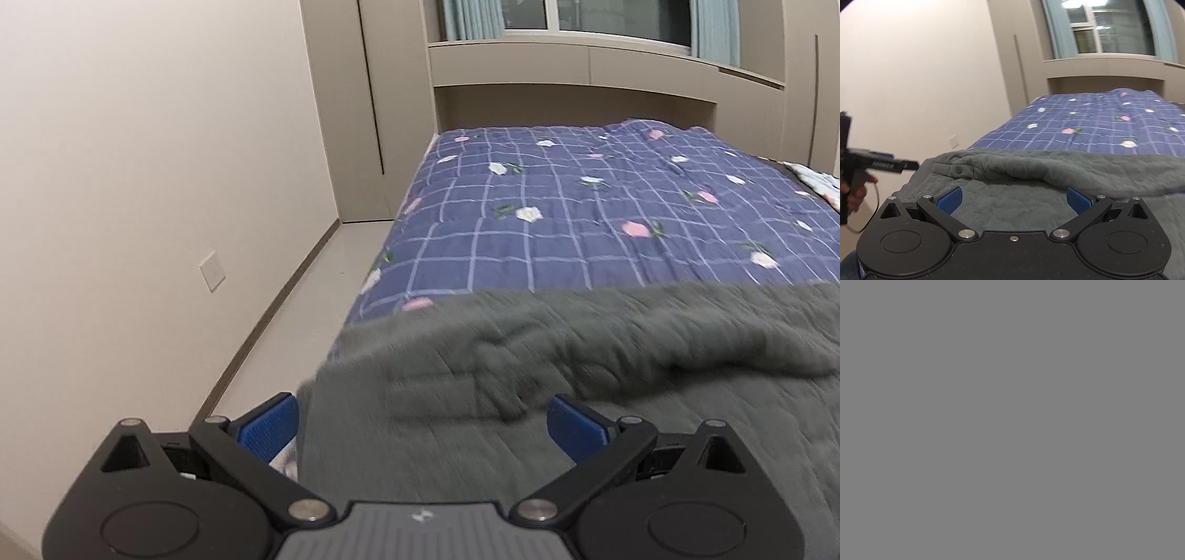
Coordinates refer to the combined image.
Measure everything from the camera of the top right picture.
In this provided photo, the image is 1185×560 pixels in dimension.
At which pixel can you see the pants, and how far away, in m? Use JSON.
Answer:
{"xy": [1034, 172], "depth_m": 0.298}

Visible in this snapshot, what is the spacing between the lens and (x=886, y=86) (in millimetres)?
796

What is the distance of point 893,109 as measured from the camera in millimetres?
878

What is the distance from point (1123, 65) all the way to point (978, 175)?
1686mm

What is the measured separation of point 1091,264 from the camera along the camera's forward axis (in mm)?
37

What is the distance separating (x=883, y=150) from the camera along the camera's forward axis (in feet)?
2.739

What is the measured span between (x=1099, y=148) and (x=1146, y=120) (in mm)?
331

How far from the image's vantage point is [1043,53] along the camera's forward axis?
1575 millimetres

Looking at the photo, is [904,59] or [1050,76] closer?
[904,59]

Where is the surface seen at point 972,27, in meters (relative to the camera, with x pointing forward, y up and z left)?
(1.341, 1.313, 0.459)

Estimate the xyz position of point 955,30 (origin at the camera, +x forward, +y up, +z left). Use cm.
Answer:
(118.2, 115.8, 57.6)

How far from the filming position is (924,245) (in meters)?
0.043

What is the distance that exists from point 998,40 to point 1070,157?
74.43 inches

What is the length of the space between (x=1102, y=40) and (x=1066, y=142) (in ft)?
7.199

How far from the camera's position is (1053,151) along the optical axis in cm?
42.1

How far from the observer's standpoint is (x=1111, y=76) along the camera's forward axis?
1.397 meters

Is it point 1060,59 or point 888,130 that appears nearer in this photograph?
point 888,130

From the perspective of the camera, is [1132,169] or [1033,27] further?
[1033,27]
